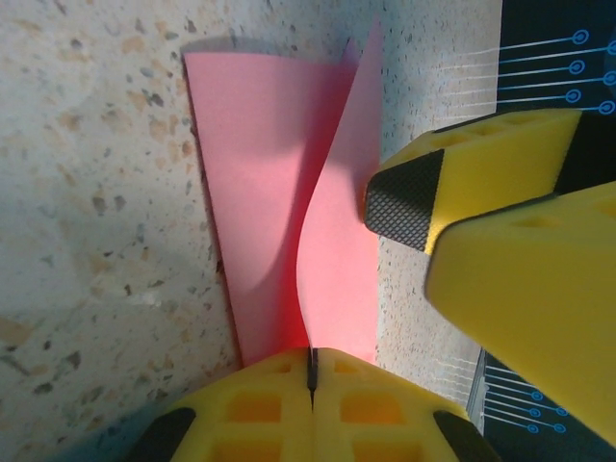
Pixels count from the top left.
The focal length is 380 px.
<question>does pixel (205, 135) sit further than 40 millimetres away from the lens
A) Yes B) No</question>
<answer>A</answer>
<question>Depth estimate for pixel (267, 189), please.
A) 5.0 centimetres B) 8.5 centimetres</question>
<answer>B</answer>
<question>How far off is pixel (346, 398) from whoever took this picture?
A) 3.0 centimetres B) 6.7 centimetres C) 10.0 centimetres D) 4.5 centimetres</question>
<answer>B</answer>
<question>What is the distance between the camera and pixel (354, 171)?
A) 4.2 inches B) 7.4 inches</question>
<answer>A</answer>
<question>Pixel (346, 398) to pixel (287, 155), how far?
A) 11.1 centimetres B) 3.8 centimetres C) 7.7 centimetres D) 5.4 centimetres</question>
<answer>D</answer>
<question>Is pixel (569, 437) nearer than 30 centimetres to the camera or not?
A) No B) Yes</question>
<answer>A</answer>
